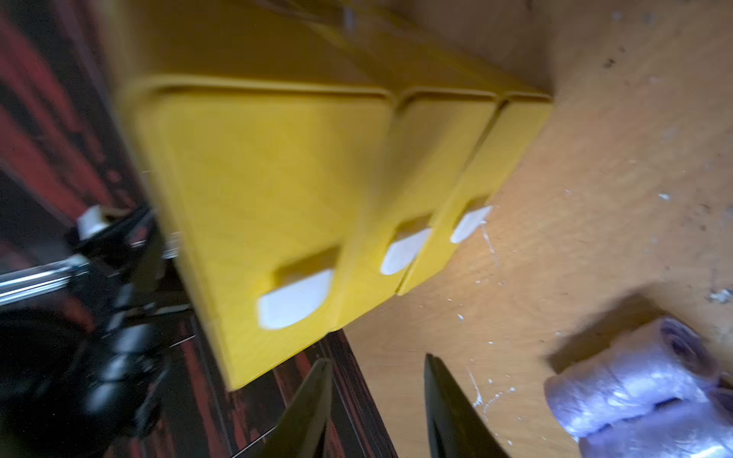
- the pink roll at [657, 366] distance (gripper tips): 0.169 m
